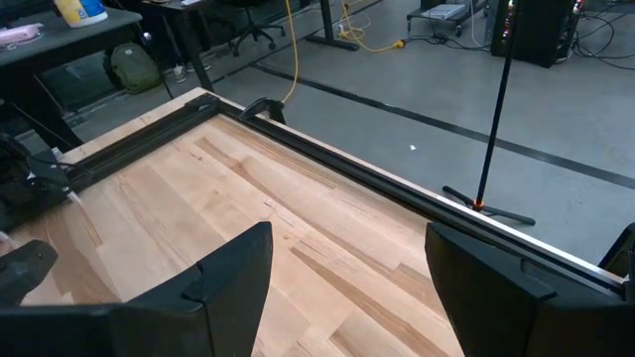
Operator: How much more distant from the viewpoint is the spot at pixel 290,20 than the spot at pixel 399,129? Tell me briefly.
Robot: Roughly 1.60 m farther from the camera.
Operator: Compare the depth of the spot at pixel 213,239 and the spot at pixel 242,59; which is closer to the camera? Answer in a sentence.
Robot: I'd say the spot at pixel 213,239.
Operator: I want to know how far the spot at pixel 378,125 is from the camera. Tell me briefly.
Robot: Depth: 2.21 m.
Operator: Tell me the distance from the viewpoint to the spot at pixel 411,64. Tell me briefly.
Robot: 2.81 m from the camera.
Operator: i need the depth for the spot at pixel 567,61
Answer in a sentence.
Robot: I'd estimate 2.45 m.
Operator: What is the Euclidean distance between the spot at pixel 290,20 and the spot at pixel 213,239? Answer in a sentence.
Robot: That's roughly 3.84 m.
